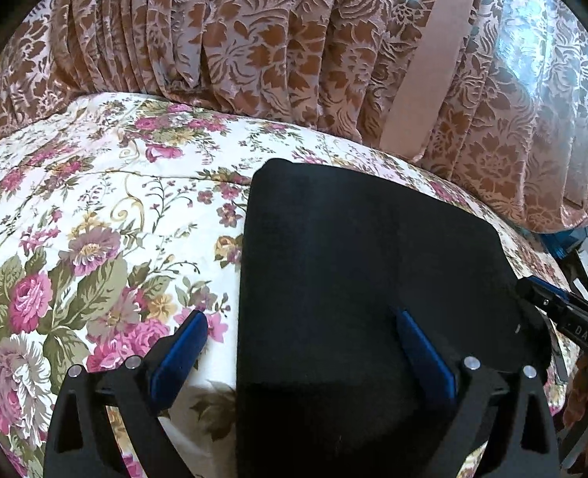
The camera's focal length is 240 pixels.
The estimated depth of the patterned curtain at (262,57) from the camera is 357mm.
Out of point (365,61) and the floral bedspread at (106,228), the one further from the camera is point (365,61).
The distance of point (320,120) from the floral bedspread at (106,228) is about 476mm.
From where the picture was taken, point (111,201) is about 186mm away.
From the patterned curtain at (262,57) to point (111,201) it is 372mm.
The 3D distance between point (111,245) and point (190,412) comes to 139mm.
